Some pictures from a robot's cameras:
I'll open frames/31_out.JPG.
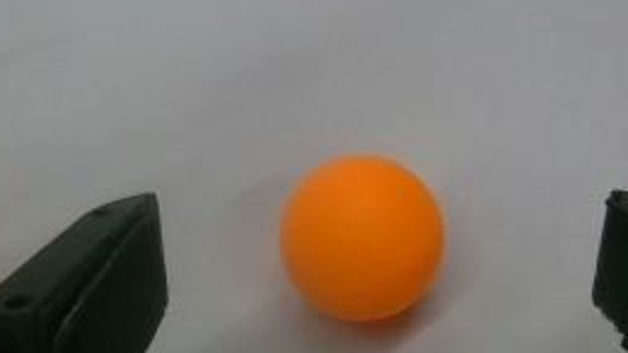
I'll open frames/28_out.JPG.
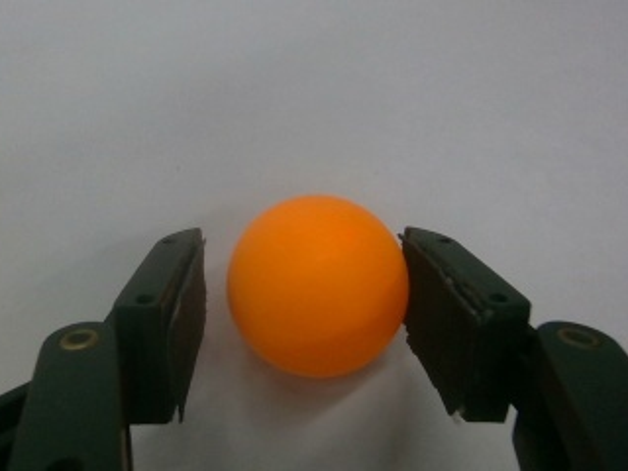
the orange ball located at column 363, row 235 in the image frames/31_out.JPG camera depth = 11.5 cm
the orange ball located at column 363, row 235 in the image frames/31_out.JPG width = 3.8 cm
